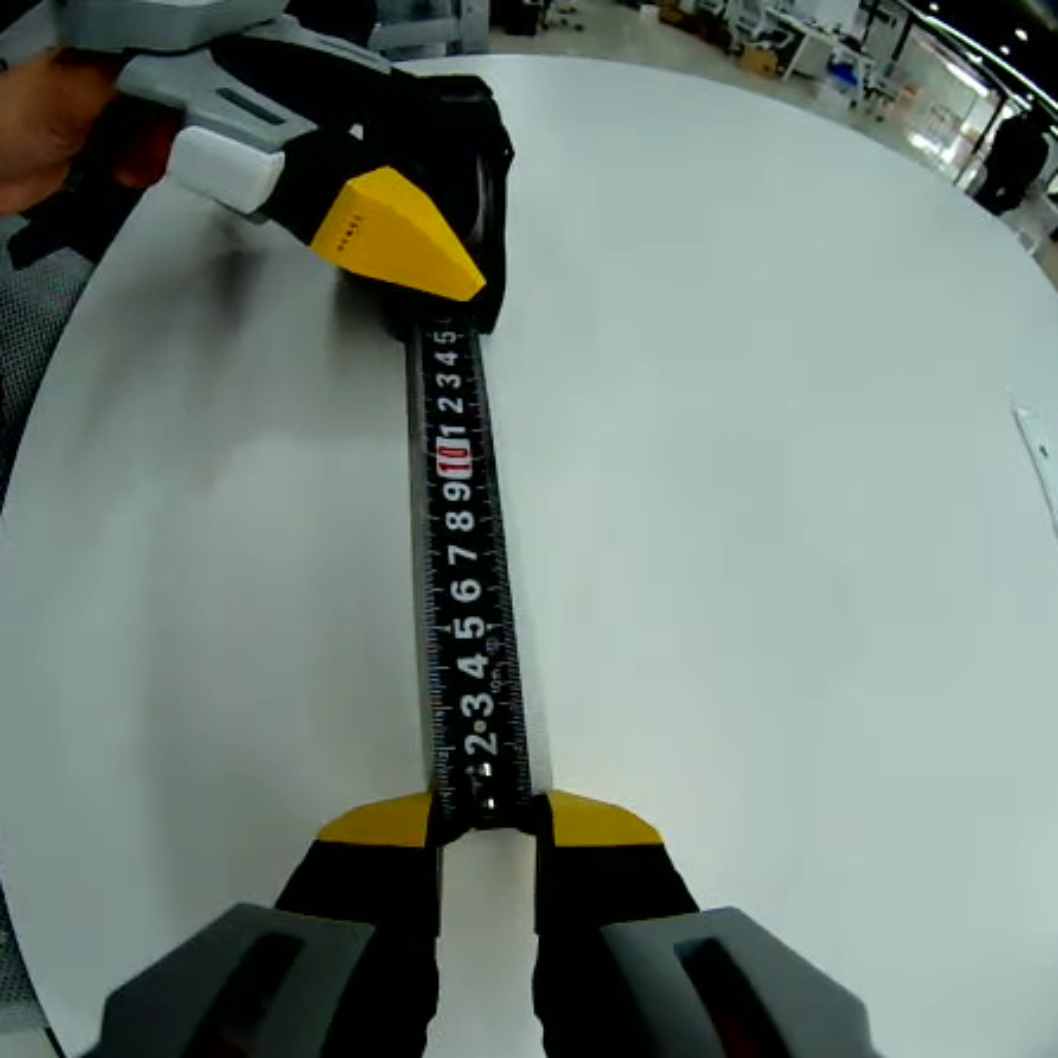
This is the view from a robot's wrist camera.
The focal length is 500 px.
1. Does the tape measure seen at (470, 658) surpass 1 cm in width? True or false?
true
